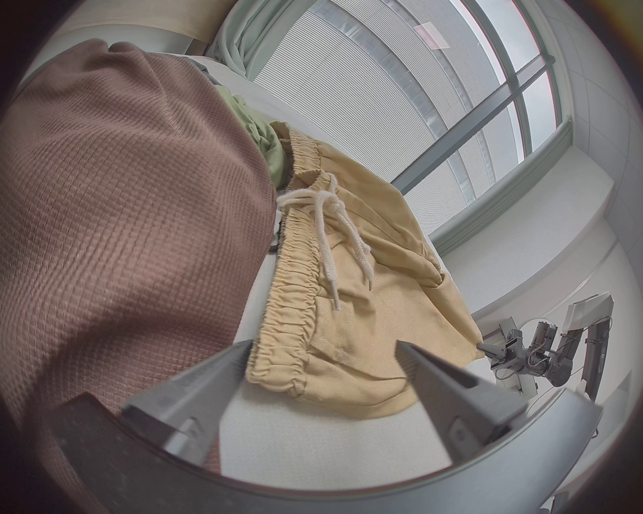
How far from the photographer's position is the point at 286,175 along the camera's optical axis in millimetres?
164

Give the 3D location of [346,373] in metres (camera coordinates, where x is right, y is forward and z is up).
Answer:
(0.016, 0.093, -0.071)

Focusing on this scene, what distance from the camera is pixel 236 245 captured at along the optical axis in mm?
73

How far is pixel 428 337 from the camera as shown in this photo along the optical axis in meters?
0.211

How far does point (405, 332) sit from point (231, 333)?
17.6 centimetres

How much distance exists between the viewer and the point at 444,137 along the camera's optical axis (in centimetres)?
100.3

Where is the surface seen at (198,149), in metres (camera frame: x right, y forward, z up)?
(-0.058, 0.063, 0.052)

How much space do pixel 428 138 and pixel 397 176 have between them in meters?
0.403

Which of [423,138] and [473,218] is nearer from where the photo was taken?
[423,138]

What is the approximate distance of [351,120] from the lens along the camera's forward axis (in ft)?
3.086

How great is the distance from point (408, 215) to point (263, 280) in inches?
8.13

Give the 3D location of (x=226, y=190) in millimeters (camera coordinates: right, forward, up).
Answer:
(-46, 75, 32)

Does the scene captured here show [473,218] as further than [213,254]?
Yes

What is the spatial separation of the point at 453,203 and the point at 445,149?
609 mm

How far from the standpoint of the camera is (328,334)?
0.100m

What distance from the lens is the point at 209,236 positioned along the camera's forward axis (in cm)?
6.0

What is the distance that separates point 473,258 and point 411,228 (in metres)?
2.076

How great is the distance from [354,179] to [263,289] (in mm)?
151

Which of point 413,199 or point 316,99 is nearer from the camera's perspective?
point 316,99

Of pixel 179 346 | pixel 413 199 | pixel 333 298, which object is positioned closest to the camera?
pixel 179 346

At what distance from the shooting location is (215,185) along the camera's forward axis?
6.9 centimetres

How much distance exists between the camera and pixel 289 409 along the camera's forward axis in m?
0.070

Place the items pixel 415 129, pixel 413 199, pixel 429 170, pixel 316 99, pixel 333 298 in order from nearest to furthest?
pixel 333 298
pixel 316 99
pixel 415 129
pixel 429 170
pixel 413 199
